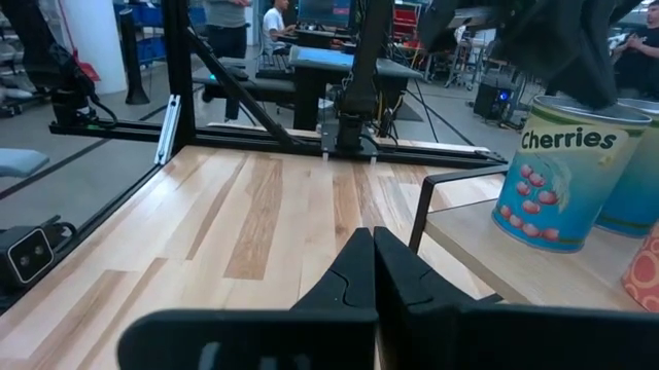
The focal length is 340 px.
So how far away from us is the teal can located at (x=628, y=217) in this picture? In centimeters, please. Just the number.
26.4
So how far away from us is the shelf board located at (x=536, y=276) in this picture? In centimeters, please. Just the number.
21.2
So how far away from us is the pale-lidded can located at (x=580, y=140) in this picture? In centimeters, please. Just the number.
20.7
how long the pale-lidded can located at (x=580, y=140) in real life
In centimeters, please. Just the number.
9.6
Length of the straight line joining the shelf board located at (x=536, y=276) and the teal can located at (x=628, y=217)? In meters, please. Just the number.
0.121
